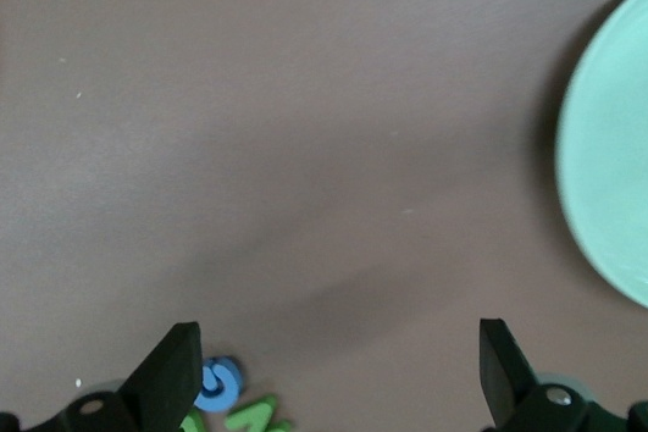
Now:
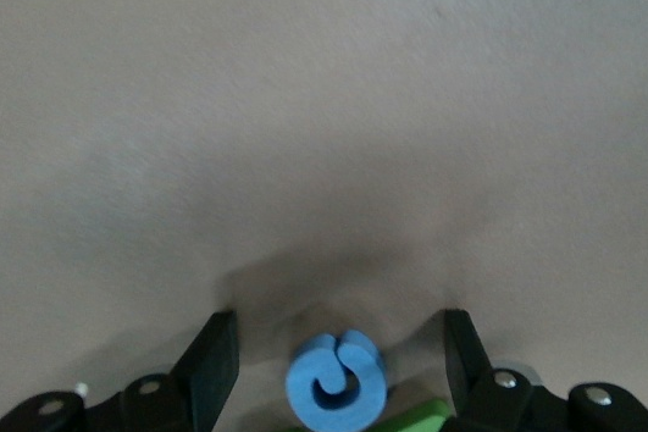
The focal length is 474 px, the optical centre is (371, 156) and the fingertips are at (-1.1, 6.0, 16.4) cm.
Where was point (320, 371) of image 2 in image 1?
[203, 378]
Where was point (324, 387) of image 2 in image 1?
[205, 386]
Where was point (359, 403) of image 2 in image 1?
[224, 395]
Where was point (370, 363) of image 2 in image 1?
[229, 374]
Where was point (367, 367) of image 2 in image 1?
[227, 377]
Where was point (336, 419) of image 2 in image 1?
[212, 403]
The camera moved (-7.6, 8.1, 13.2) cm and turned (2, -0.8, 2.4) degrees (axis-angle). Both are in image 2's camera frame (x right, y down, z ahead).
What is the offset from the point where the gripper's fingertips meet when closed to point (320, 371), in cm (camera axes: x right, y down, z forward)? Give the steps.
In image 1: (203, 378)
Lens distortion: small
Without the rotation = (203, 378) rotated by (-2, 0.8, -2.4) degrees = (217, 404)
Parallax in x = 217 - 320 = -103 px
Pixels from centre = 217 - 371 = -154 px
Depth = (focal length * move right - pixels from centre * move ahead) / parallax = (474 * (-7.6) - (-154) * 13.2) / (-103) = (-3602.4 - (-2032.8)) / (-103) = -1569.6 / (-103) = 15.2 cm
Right of the camera = (x - centre x) * depth / focal length = (320 - 371) * 15.2 / 474 = -1.6 cm
Down from the camera = (y - centre y) * depth / focal length = (371 - 156) * 15.2 / 474 = 6.9 cm
Offset = (right, down, depth) - fingertips = (-1.6, 6.9, 15.2) - (-1.1, 6.0, 16.4) = (-0.5, 0.9, -1.2) cm
Is that point where the fingertips would close? yes
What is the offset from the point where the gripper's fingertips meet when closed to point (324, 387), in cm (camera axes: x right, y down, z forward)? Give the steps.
In image 1: (205, 386)
Lens distortion: small
Without the rotation = (205, 386) rotated by (-2, 0.8, -2.4) degrees = (220, 412)
Parallax in x = 220 - 324 = -104 px
Pixels from centre = 220 - 371 = -151 px
Depth = (focal length * move right - pixels from centre * move ahead) / parallax = (474 * (-7.6) - (-151) * 13.2) / (-104) = (-3602.4 - (-1993.2)) / (-104) = -1609.2 / (-104) = 15.5 cm
Right of the camera = (x - centre x) * depth / focal length = (324 - 371) * 15.5 / 474 = -1.5 cm
Down from the camera = (y - centre y) * depth / focal length = (387 - 156) * 15.5 / 474 = 7.6 cm
Offset = (right, down, depth) - fingertips = (-1.5, 7.6, 15.5) - (-1.1, 6.0, 16.4) = (-0.4, 1.6, -0.9) cm
Is that point where the fingertips would close? maybe
